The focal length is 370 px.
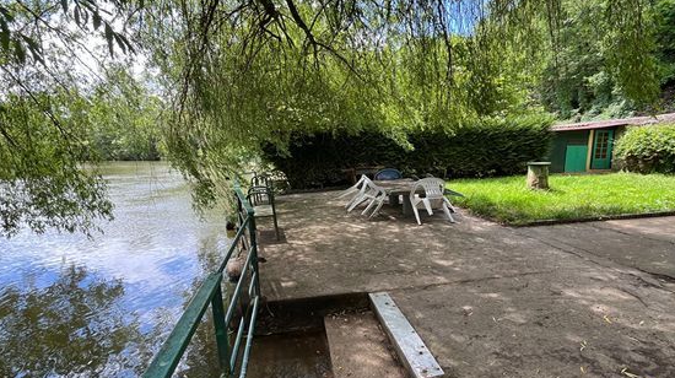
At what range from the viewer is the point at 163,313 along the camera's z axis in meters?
4.40

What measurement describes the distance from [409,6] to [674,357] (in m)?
3.34

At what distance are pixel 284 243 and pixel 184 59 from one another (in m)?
2.56

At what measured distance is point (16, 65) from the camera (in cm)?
349

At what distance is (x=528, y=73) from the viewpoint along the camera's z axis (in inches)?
139

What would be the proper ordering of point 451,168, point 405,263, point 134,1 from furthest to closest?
1. point 451,168
2. point 405,263
3. point 134,1

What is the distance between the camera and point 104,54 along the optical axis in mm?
3937

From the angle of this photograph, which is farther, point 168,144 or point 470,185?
point 470,185

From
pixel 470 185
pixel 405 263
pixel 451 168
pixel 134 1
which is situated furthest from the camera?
pixel 451 168

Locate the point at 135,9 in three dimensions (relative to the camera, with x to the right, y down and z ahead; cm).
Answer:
(-163, -147, 321)

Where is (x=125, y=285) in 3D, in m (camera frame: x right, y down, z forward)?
(-2.87, 1.33, 5.38)

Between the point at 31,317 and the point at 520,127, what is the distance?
43.3 feet

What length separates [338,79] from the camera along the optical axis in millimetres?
5356

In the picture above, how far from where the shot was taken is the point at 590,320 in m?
2.55

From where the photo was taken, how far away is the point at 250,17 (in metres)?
4.06

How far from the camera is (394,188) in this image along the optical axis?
20.7 feet

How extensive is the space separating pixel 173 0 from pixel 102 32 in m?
2.07

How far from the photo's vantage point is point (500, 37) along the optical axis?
329 centimetres

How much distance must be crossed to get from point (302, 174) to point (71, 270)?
20.1ft

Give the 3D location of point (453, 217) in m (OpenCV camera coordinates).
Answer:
(2.02, 0.50, 6.12)

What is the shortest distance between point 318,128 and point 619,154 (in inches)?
436

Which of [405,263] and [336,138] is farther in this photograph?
[336,138]

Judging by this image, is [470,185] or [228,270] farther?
[470,185]
